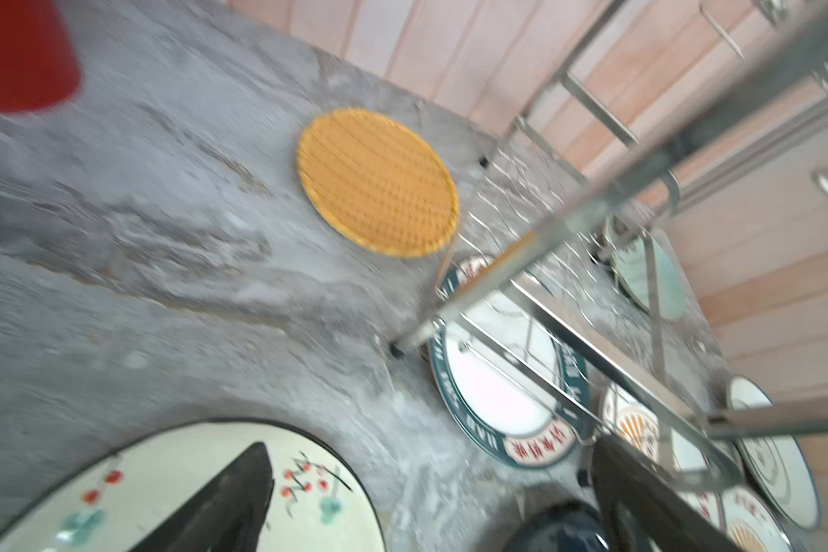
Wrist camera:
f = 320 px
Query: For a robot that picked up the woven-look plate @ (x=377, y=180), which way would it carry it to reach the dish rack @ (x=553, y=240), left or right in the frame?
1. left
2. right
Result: 2.
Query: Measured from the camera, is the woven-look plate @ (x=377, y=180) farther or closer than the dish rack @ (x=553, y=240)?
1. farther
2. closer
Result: 1.
